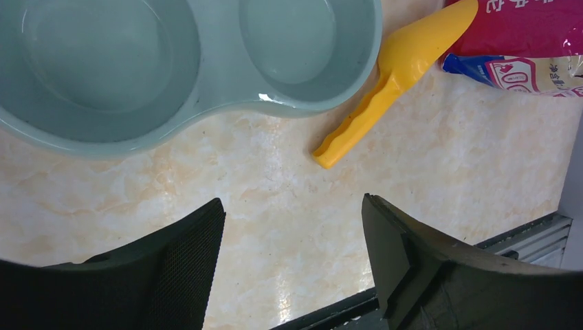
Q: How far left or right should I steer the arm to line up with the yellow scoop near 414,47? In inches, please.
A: right: 4.4 inches
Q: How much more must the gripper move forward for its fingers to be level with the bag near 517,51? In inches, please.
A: 7.8 inches
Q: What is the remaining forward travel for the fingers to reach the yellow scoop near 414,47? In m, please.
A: 0.185 meters
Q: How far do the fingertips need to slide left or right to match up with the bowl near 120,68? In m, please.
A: left: 0.131 meters
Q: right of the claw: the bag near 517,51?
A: yes
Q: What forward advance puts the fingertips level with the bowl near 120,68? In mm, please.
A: 115 millimeters
